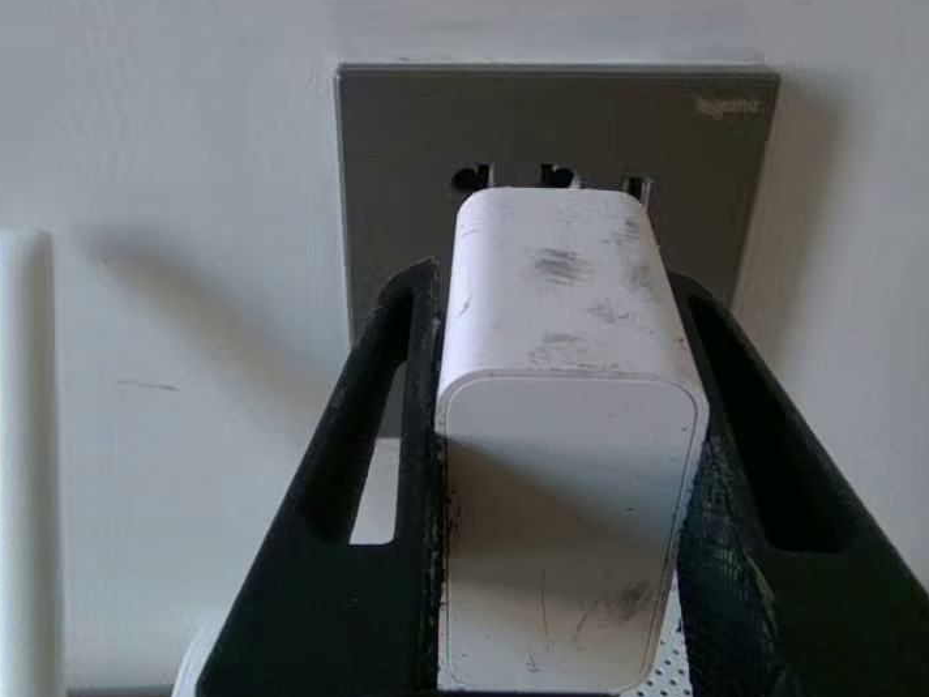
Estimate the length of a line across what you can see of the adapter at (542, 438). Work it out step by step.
Physical span ≈ 2.9 cm
Edges: (441, 435), (702, 443)
Apparent span = √((702 - 441)² + (443 - 435)²) = 261 px
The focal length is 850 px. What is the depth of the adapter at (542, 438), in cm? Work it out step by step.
Distance = focal length × physical span / apparent span = 850 × 2.9 / 261 = 9.4 cm
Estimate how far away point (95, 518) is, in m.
0.22
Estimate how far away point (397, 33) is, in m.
0.16
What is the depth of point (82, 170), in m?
0.17
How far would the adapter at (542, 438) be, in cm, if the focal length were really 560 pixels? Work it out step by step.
Distance = focal length × physical span / apparent span = 560 × 2.9 / 261 = 6.2 cm
